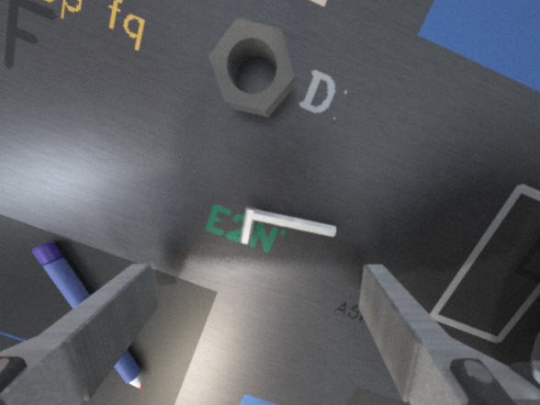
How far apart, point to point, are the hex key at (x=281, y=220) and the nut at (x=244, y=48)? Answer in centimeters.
6.7
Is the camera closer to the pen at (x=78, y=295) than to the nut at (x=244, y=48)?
No.
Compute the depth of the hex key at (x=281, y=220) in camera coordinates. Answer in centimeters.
9.1
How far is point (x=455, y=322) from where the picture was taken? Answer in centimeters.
10.2
